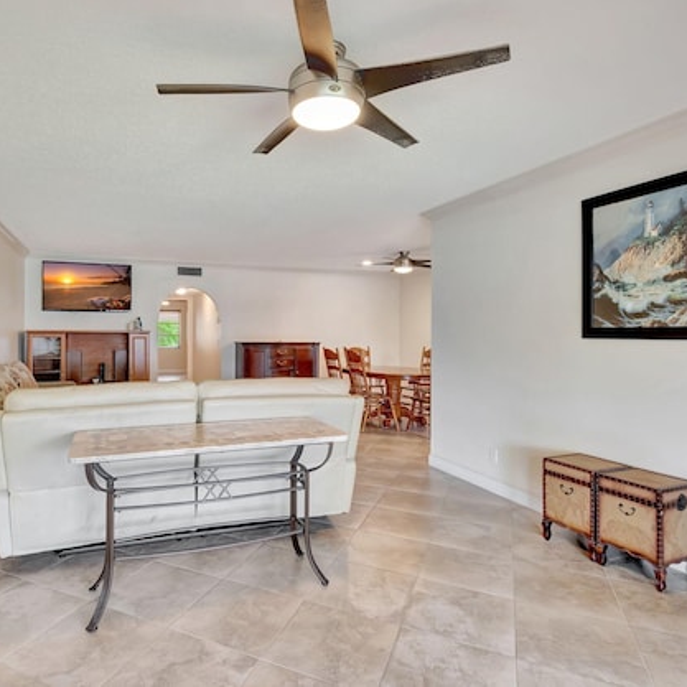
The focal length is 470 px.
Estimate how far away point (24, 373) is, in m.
4.879
